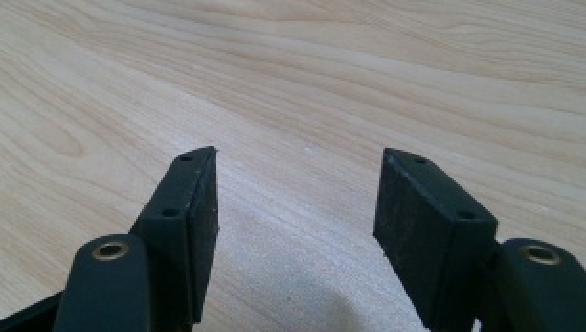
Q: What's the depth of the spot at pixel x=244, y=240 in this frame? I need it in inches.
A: 5.3in
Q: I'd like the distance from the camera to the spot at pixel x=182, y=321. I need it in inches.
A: 3.0in
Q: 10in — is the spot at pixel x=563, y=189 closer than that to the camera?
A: yes
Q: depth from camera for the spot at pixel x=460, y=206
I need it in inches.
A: 3.0in
